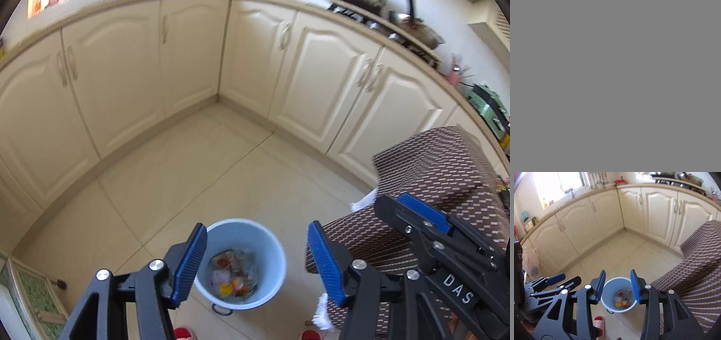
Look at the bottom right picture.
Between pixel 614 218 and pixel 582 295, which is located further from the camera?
pixel 614 218

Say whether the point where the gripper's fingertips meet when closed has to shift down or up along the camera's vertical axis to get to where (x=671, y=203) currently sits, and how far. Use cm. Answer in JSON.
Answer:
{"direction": "up", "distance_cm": 47.4}

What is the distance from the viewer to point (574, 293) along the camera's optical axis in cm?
6.5

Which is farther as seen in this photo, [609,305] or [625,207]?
[625,207]

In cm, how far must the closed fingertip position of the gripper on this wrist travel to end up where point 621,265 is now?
79.2

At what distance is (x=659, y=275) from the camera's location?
0.721 meters

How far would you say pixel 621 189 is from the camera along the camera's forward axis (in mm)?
823

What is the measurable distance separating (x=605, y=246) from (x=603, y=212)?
0.502 m

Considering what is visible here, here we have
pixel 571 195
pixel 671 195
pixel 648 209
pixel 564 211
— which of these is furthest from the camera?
pixel 571 195

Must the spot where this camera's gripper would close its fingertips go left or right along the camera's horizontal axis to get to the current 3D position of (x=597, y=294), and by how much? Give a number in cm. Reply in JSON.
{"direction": "left", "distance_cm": 2.1}

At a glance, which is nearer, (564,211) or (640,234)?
(564,211)

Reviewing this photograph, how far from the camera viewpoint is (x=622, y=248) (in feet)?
3.619

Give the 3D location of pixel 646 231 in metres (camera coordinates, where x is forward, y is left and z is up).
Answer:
(1.003, -0.385, 0.277)

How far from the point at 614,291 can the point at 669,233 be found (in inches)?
31.88

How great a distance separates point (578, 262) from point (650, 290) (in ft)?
3.860

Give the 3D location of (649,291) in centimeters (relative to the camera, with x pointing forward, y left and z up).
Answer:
(6.6, -3.1, -3.9)

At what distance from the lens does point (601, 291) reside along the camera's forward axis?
0.260 feet

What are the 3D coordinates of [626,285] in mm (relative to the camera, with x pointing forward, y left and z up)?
(582, -65, -266)

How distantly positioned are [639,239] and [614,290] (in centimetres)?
83.0

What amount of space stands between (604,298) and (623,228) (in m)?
1.159

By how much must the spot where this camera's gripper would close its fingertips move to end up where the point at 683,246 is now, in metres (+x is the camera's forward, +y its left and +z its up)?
(0.196, -0.352, 0.064)

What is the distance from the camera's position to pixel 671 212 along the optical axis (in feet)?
1.876

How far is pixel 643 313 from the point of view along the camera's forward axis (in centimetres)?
50.4

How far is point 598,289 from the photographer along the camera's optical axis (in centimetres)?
7.6

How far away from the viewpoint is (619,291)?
0.651m

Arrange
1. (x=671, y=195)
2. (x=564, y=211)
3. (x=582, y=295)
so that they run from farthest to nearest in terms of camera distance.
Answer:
1. (x=564, y=211)
2. (x=671, y=195)
3. (x=582, y=295)

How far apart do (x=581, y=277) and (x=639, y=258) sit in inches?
29.63
